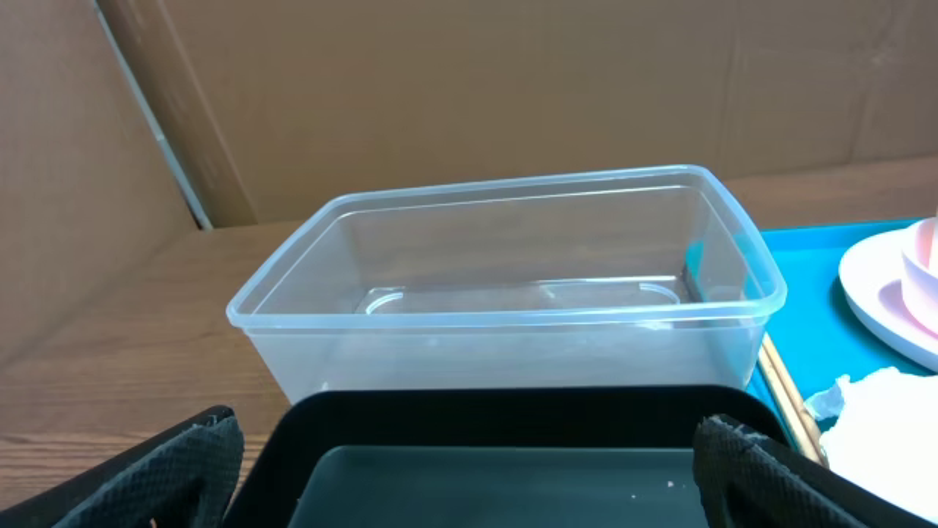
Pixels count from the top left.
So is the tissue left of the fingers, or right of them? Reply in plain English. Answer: Right, as far as I can tell.
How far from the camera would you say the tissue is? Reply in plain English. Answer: That's 21.9 cm.
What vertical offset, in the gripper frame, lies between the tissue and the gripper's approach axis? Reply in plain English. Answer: Nudge it 9.8 cm down.
